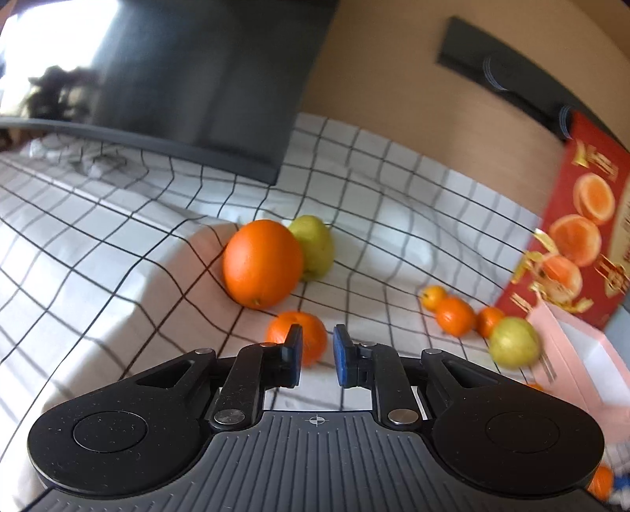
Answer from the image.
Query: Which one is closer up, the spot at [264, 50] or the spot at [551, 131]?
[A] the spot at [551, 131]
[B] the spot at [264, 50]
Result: [B] the spot at [264, 50]
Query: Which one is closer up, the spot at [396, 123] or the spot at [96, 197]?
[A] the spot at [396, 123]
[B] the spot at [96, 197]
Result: [B] the spot at [96, 197]
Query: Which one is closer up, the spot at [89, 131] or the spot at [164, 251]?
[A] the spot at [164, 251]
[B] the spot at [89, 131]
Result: [A] the spot at [164, 251]
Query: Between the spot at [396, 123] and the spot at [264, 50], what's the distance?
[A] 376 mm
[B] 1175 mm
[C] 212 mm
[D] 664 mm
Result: [C] 212 mm
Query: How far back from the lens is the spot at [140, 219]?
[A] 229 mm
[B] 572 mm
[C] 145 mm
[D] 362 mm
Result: [A] 229 mm
